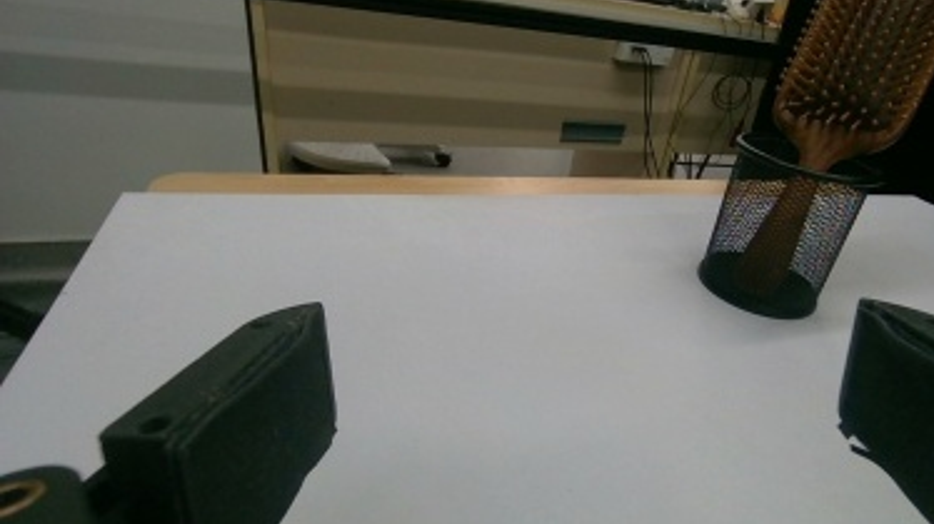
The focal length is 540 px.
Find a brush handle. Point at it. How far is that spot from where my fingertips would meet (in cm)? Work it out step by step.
Where the fingertips would meet: at (576, 325), depth ≈ 11.4 cm
Brush handle: at (762, 268), depth ≈ 34.5 cm
Forward = object depth - fingertip depth = 34.5 - 11.4 = 23.1 cm
Right of the fingertips ≈ 13.9 cm
Down from the fingertips ≈ -2.1 cm
Total distance = sqrt(forward^2 + right^2 + down^2) = sqrt(23.1^2 + 13.9^2 + (-2.1)^2) = 27.0 cm
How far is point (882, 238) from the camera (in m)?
0.513
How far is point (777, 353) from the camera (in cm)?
31.8
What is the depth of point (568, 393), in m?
0.261
